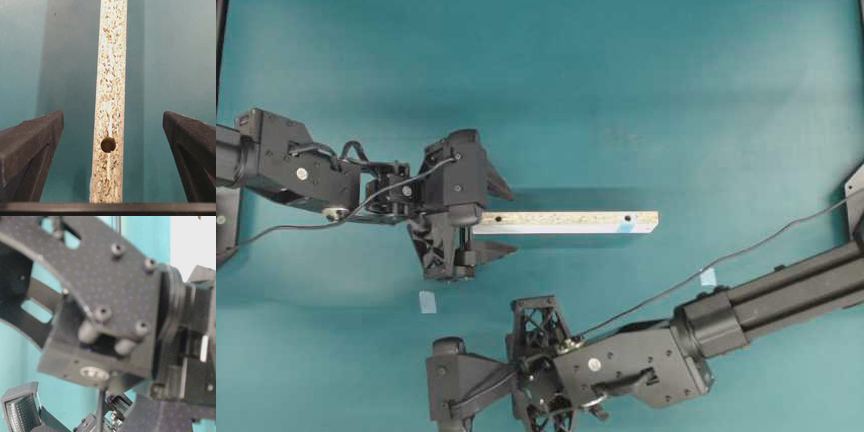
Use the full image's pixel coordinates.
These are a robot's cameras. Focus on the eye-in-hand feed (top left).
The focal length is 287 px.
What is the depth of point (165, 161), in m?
0.18
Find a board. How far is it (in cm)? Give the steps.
Position in the image: (110, 67)
Endpoints: (95, 100), (124, 101)
Span in the image = √((124 - 95)² + (101 - 100)²) = 29 px
Actual span ≈ 1.4 cm
Depth = focal length · actual span / span in the image = 287 · 1.4 / 29 = 13.9 cm
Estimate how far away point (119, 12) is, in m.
0.15
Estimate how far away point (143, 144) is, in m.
0.19
